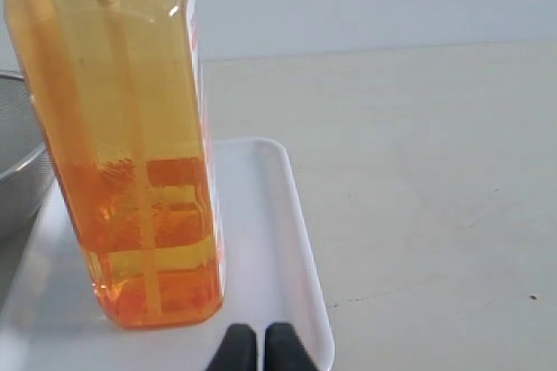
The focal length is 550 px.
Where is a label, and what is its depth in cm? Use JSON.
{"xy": [197, 60], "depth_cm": 26.9}
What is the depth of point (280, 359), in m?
0.098
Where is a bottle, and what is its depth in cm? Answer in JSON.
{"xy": [104, 35], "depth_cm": 23.1}
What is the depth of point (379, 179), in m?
0.452
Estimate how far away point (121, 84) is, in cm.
24.3
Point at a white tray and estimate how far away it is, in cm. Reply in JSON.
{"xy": [60, 367], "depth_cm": 31.8}
